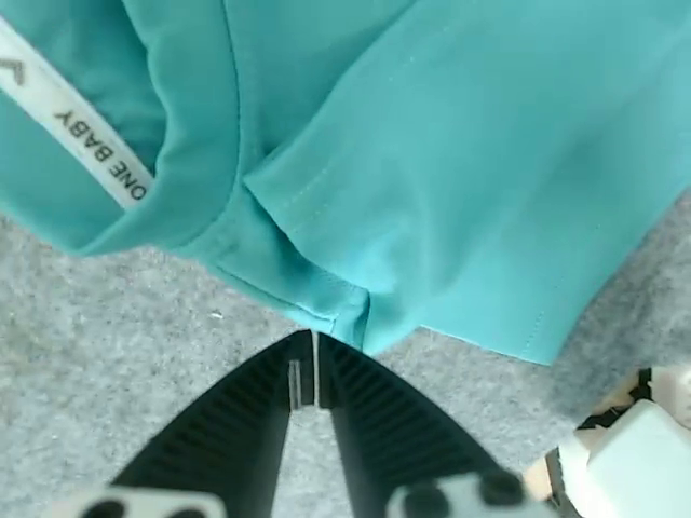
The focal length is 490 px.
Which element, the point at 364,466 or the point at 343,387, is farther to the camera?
the point at 343,387

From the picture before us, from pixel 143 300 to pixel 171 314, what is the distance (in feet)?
0.033

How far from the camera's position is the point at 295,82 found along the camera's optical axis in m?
0.128

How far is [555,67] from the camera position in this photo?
5.67 inches

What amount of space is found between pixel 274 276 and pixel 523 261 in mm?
96

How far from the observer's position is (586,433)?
23.2 cm

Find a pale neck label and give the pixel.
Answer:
[76,130]

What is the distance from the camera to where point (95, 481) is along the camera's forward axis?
19.5 centimetres

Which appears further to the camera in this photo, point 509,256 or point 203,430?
point 509,256

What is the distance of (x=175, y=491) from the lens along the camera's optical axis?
7.7 cm

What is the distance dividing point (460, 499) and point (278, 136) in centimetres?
9.6

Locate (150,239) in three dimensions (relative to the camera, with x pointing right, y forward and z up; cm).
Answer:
(-4.7, 11.9, 0.5)

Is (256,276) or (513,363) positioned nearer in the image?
(256,276)

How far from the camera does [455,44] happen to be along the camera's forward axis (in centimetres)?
13.4

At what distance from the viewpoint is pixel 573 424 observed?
0.227 metres

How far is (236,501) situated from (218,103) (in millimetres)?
86

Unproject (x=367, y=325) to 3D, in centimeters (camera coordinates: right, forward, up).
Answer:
(0.8, 15.6, -2.1)

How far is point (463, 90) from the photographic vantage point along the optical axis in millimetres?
141
